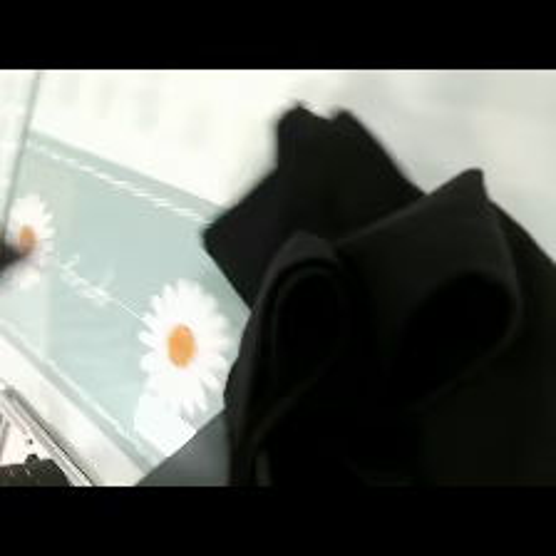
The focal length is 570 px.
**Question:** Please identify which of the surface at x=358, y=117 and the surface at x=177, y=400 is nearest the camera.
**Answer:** The surface at x=358, y=117.

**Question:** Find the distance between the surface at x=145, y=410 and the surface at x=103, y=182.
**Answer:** 25.2cm.

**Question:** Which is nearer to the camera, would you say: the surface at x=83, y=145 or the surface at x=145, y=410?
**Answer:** The surface at x=145, y=410.

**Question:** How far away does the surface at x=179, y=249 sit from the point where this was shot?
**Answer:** 53.4cm.

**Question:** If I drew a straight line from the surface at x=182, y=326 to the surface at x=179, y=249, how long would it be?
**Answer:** 7.2cm.

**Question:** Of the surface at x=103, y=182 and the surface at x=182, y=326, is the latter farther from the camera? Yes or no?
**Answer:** No.

